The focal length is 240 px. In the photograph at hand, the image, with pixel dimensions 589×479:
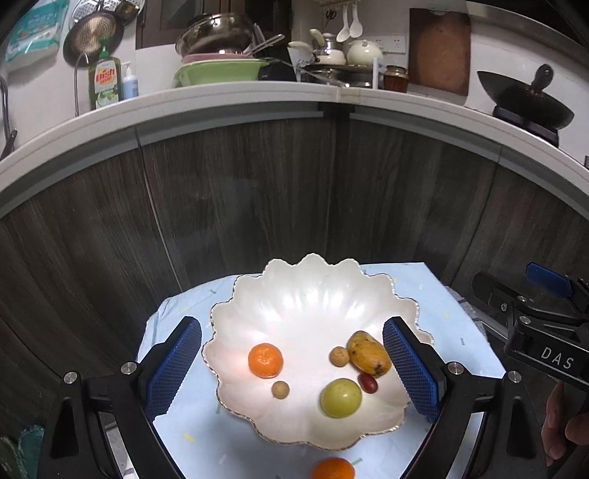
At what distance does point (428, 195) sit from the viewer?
1.417ft

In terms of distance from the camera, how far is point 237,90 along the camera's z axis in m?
0.326

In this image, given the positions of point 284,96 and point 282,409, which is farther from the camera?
point 284,96

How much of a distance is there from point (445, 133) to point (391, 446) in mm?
505

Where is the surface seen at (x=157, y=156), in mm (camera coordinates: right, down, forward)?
(-210, -130, 308)

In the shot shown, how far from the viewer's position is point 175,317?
343 millimetres

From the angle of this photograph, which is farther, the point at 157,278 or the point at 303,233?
the point at 303,233

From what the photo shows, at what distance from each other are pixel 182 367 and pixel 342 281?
0.314 meters

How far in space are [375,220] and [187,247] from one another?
0.430 metres

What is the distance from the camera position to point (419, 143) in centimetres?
40.2

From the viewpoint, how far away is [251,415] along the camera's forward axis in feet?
0.637

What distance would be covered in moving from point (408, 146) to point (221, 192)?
15.01 inches

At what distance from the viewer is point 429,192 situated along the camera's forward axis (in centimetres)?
42.6

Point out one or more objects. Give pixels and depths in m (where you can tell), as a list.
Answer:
- scalloped white bowl (318, 299): 0.370 m
- mango (369, 353): 0.262 m
- red date-like fruit (368, 382): 0.249 m
- light blue cloth (178, 447)
- tan nut-like fruit (339, 356): 0.275 m
- small brown fruit (280, 388): 0.242 m

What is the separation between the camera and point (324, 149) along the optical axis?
1.818ft

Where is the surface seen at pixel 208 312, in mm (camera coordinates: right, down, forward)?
(-140, 118, 360)

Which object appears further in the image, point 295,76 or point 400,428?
point 295,76

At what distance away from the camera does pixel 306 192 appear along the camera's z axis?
578 millimetres
